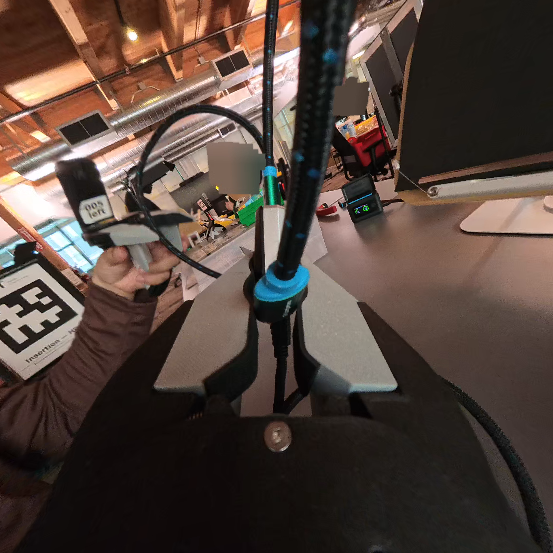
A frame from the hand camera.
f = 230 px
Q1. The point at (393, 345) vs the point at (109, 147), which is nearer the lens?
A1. The point at (393, 345)

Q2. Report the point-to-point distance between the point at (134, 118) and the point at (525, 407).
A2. About 523.2 centimetres

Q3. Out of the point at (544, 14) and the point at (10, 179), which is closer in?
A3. The point at (544, 14)

